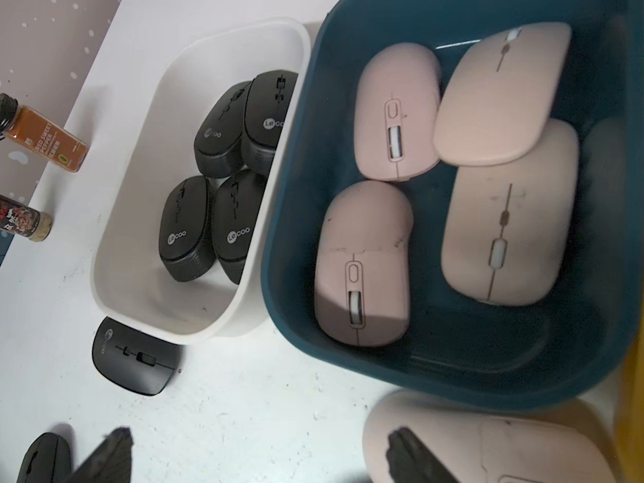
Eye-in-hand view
In the depth comparison of point 368,430 and point 65,81, the closer one is point 368,430.
The picture puts point 605,71 at a depth of eight inches.
Seen from the camera, of point 109,131 and point 123,445 the further one is point 109,131.
The range from the camera to point 403,268 is nine inches.
A straight line from point 109,131 to point 224,412 would be fifteen inches long.
From the viewpoint of this photo, point 224,412 is ten inches away.
